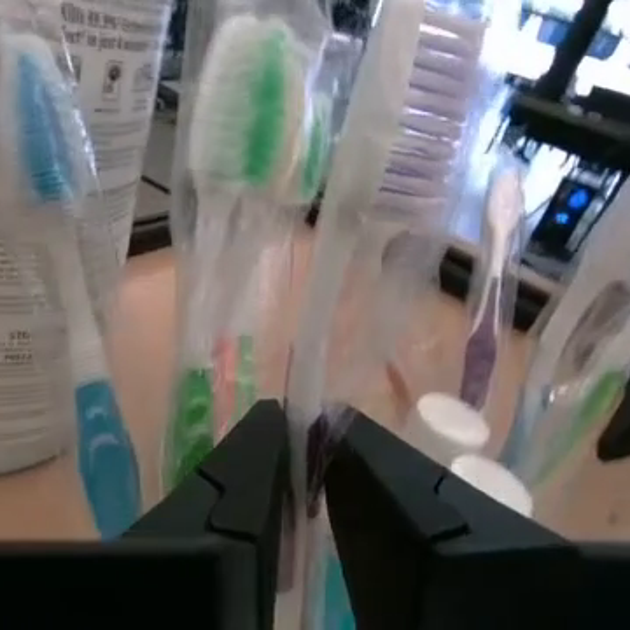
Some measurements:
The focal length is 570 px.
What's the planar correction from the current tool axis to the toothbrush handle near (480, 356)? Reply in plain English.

In the tool frame, pointing the fingers straight at the toothbrush handle near (480, 356) calls for a shift of 81mm right and 33mm down.

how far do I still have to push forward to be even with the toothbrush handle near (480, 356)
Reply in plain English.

The fingertips would draw even with the toothbrush handle near (480, 356) after a forward move of 107mm.

